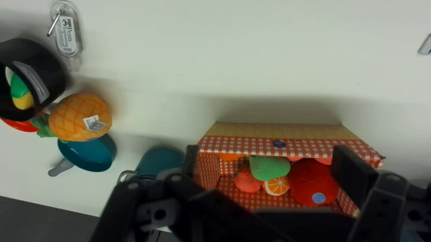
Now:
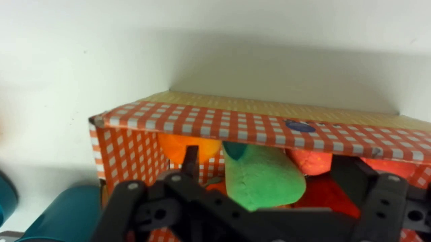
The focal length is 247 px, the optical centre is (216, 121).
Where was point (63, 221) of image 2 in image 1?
[159, 167]
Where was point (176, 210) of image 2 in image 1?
on the gripper
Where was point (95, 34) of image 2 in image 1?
[187, 67]
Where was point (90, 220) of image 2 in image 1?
[172, 168]
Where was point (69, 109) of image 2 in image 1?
[162, 104]
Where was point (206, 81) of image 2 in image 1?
[245, 95]
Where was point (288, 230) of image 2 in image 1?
on the gripper
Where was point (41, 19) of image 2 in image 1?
[158, 57]
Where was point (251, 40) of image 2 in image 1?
[273, 76]
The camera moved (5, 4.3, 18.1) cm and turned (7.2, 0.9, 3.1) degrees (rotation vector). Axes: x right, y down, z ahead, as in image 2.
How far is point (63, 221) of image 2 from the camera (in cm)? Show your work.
Match in image 1: (159, 167)
Lens distortion: small
Without the rotation = (159, 167) rotated by (-7.2, -0.9, -3.1) degrees = (156, 204)
Parallax in x = 156 - 63 = 93 px
Pixels from centre = 156 - 216 = -60 px
Depth = (focal length * move right - pixels from centre * move ahead) / parallax = (247 * 5 - (-60) * 18.1) / 93 = (1235 - (-1086)) / 93 = 2321 / 93 = 25.0 cm
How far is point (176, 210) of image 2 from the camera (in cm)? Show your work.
Match in image 1: it moves with the camera, so can't triangulate
Depth ~ 11.5 cm
